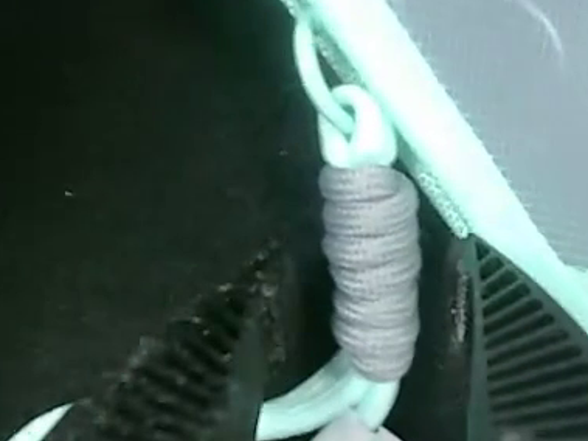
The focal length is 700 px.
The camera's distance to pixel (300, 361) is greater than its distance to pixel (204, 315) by 4.4 cm.
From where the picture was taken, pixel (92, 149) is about 13.9 cm away.
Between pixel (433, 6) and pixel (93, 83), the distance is 6.9 cm.
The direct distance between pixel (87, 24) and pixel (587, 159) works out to 10.7 cm.
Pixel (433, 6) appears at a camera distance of 14.0 cm.
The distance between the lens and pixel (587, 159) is 14.9 cm.
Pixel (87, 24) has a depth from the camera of 13.5 cm.
